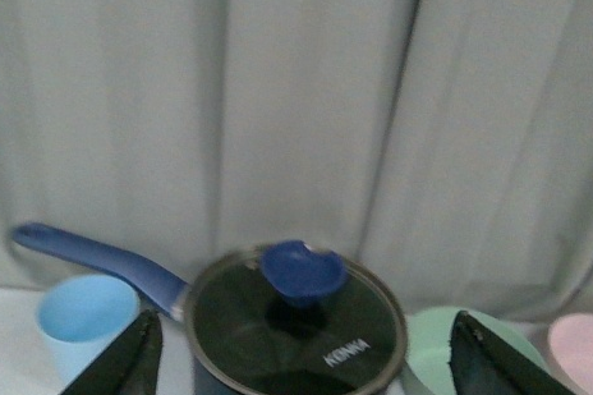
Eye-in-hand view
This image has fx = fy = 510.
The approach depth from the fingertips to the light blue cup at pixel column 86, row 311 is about 24.9 cm.
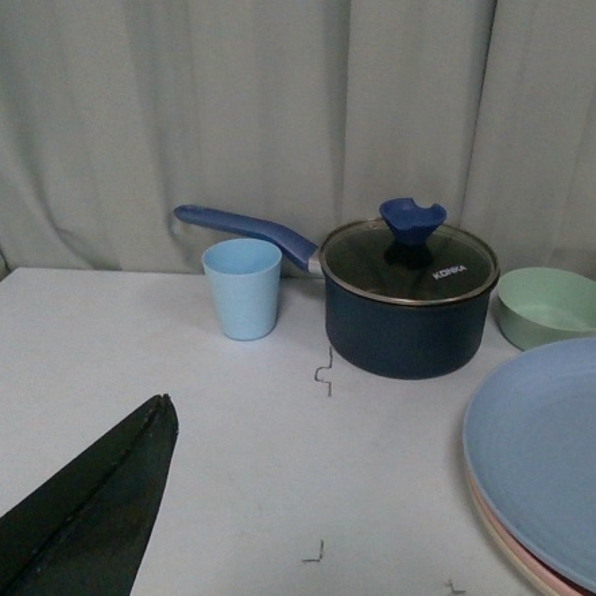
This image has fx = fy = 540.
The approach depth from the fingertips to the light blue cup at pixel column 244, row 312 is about 36.4 cm.
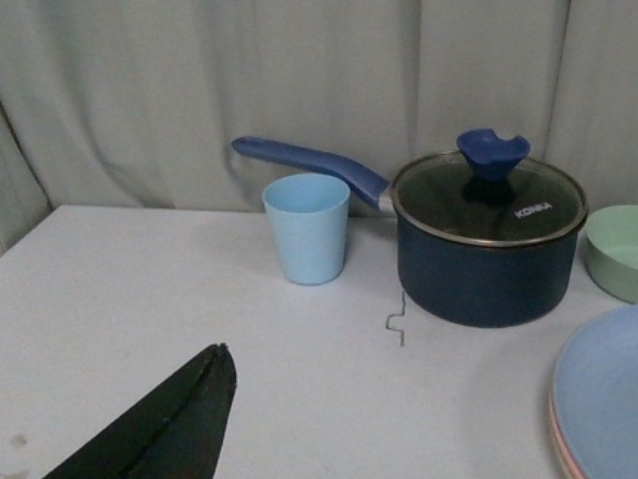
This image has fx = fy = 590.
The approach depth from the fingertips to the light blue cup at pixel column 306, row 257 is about 36.4 cm.
